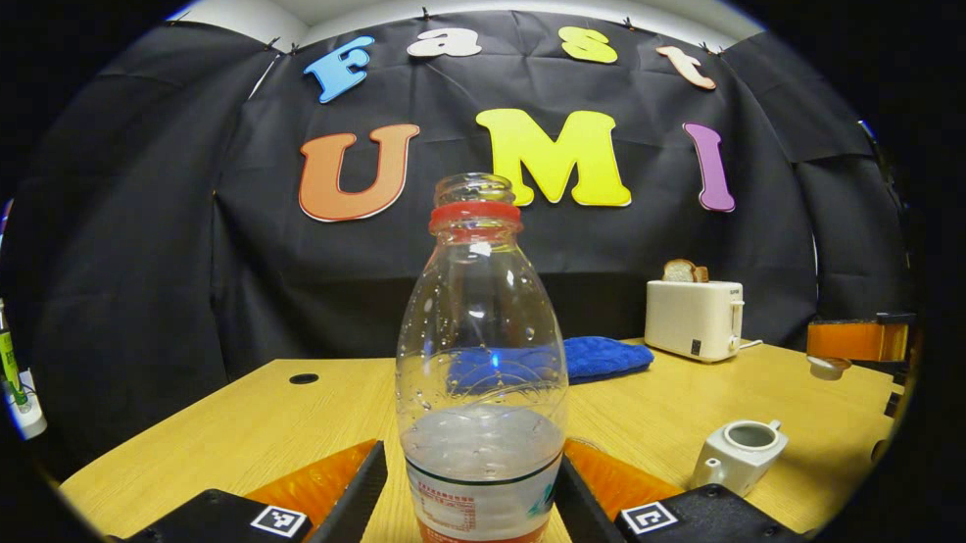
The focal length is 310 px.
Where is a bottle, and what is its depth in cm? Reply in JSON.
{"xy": [482, 362], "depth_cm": 9.7}
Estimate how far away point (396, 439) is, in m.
0.284
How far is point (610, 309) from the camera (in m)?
0.623
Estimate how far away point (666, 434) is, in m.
0.242
